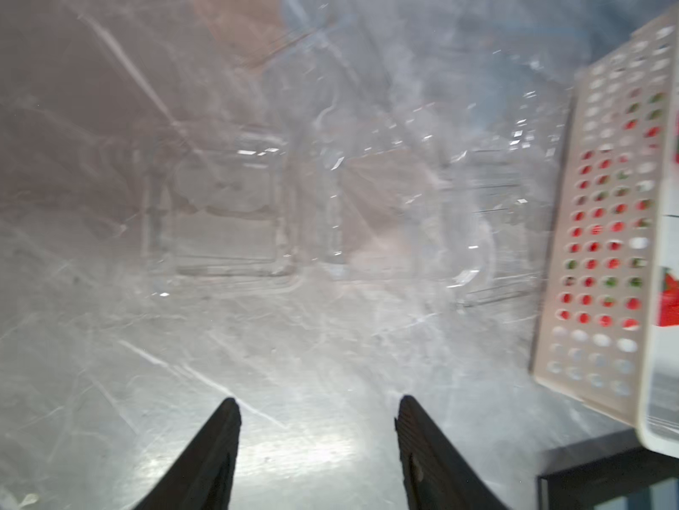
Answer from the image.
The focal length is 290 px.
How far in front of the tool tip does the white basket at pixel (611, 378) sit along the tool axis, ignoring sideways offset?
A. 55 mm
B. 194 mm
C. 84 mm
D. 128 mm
C
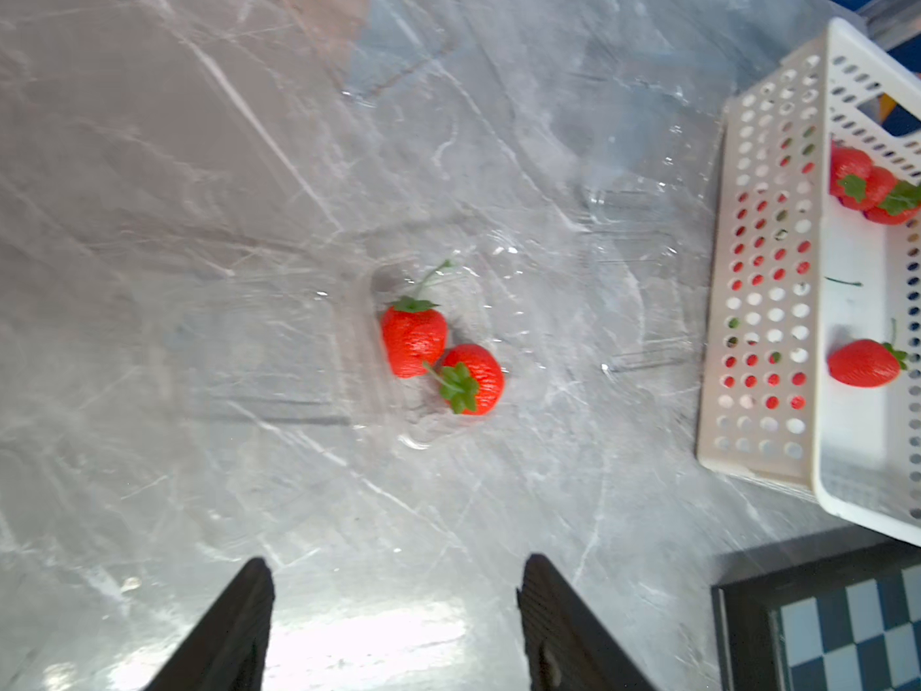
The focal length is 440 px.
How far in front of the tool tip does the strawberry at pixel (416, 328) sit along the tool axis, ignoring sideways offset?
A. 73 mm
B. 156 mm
B
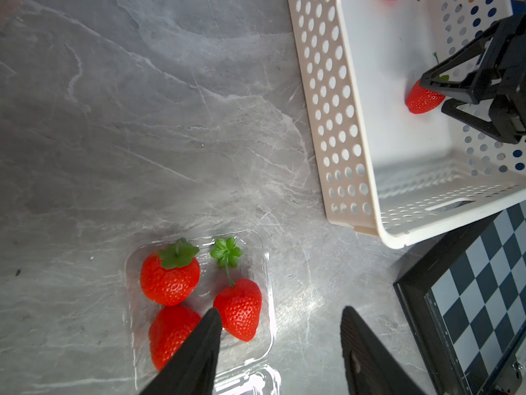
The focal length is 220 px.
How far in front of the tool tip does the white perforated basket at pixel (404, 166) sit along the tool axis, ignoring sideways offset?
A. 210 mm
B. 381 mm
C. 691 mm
A
